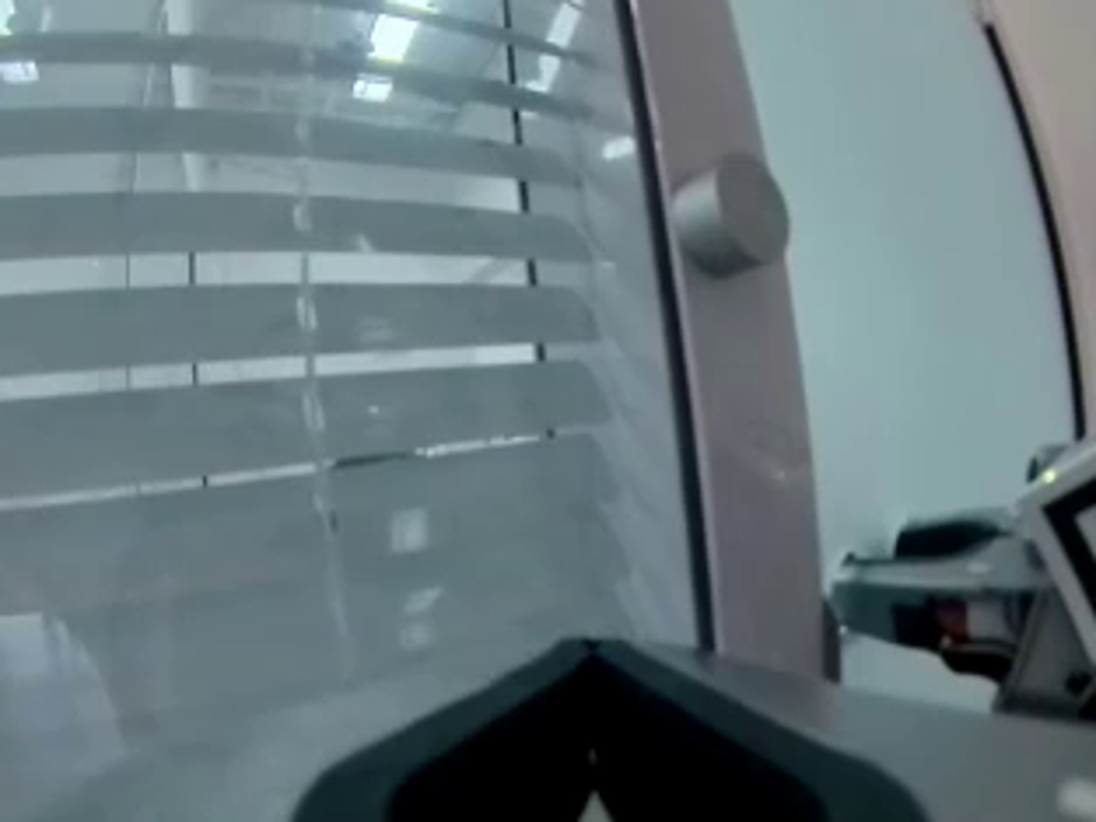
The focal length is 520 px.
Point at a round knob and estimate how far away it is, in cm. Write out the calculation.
Pixel: (730, 215)
Opposite edges: (711, 168), (745, 270)
Apparent size = √((745 − 711)² + (270 − 168)²) = 108 px
Physical size ≈ 2.5 cm
Distance from the camera = focal length × physical size ÷ apparent size = 520 × 2.5 ÷ 108 = 12.0 cm
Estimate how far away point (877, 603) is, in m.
0.192
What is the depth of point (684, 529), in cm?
12.0
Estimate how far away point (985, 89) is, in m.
0.548
